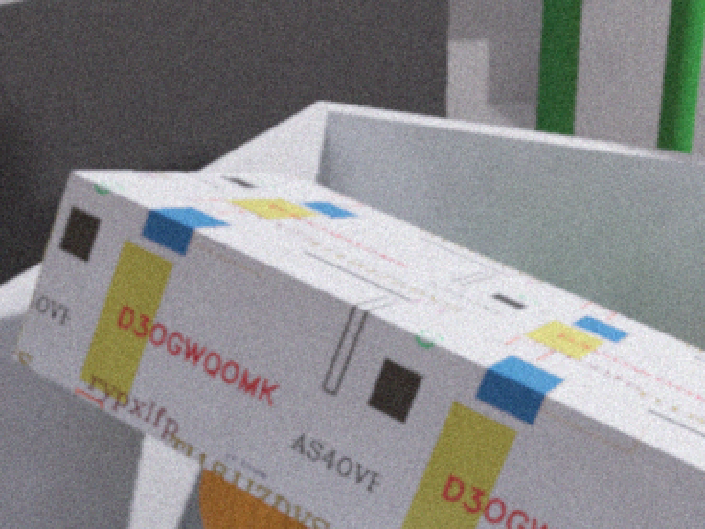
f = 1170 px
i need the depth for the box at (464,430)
277 mm
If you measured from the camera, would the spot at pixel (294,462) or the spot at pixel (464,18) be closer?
the spot at pixel (294,462)
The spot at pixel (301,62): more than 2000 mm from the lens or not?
no
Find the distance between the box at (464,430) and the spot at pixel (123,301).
97 mm
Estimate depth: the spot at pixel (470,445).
277 mm
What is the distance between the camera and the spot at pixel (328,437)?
290 mm
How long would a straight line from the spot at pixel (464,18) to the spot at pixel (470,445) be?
1926 mm
